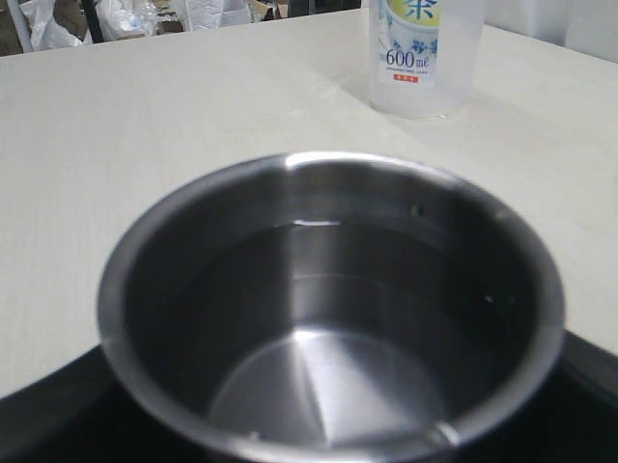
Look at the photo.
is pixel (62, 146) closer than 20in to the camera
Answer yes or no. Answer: yes
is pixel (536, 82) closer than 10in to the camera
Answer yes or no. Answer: no
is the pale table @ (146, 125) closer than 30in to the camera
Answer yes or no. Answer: yes
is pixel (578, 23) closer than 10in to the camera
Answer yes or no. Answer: no
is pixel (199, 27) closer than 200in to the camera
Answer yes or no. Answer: yes
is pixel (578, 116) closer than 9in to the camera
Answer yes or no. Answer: no
